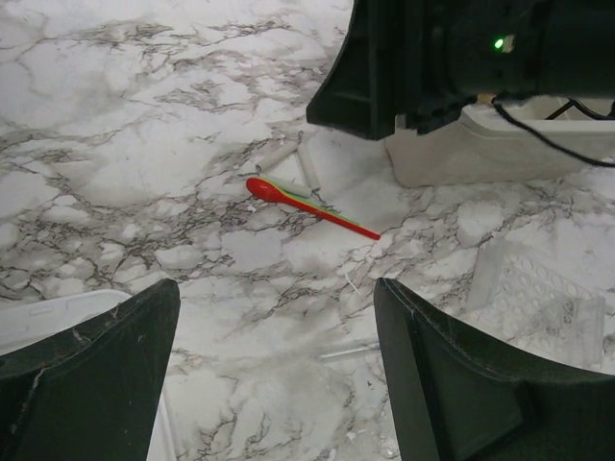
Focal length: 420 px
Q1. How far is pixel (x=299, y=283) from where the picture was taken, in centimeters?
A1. 38.9 cm.

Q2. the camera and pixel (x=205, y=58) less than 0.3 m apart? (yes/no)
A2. No.

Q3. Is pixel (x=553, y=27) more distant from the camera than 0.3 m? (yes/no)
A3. No.

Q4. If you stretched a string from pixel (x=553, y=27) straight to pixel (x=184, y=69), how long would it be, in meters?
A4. 0.365 m.

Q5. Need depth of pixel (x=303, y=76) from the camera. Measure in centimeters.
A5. 48.9 cm.

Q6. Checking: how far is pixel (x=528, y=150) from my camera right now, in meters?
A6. 0.408 m.

